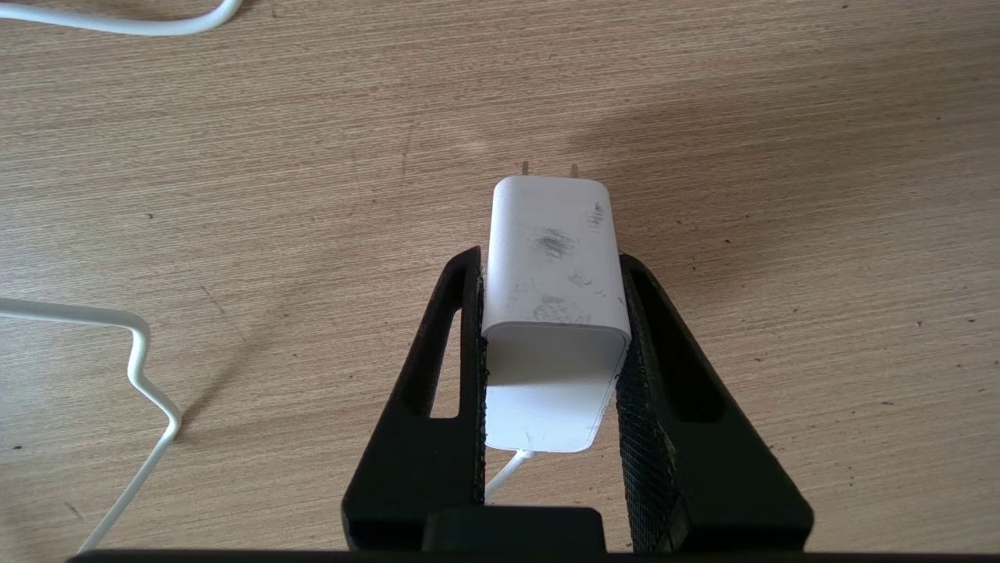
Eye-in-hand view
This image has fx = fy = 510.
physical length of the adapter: 0.072 metres
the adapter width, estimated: 0.030 metres
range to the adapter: 0.113 metres
